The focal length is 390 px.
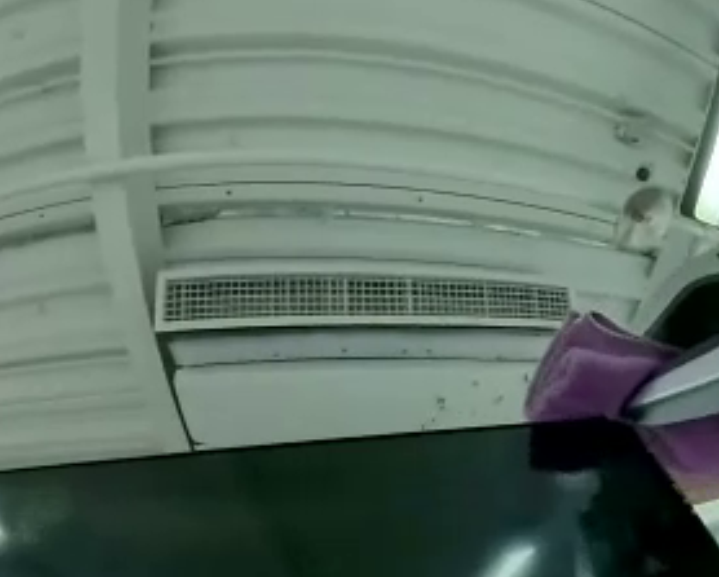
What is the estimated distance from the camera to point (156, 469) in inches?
5.98

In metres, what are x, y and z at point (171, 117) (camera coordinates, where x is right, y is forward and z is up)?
(-0.549, 1.192, 0.519)

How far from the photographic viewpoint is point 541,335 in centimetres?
120.3

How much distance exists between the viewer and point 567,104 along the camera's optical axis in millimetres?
1216

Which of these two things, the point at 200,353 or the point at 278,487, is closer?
the point at 278,487

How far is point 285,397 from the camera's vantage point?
3.766 feet

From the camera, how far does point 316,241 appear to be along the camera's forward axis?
1.347 meters

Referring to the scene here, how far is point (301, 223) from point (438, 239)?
1.460ft

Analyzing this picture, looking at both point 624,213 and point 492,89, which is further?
point 492,89

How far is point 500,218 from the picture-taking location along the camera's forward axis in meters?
1.339

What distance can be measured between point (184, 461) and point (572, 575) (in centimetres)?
16.4

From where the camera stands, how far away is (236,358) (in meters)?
1.163

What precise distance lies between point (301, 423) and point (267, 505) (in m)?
1.100

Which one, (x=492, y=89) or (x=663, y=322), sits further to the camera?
(x=492, y=89)

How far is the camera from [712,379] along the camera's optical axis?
0.130 metres

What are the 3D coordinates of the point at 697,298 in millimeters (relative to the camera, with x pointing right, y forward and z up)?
(183, 173, 9)

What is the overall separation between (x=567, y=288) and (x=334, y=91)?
93.5 cm

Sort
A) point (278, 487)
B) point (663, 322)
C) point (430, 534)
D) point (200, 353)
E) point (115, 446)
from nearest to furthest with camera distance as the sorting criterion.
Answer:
point (430, 534)
point (278, 487)
point (663, 322)
point (200, 353)
point (115, 446)

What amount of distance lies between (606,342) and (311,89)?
122.3 cm

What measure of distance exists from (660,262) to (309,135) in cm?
138.7

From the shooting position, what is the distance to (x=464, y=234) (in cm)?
135.9

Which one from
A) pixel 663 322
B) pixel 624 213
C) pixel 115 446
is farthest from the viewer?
pixel 115 446

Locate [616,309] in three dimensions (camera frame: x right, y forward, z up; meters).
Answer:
(1.081, 1.476, -0.023)
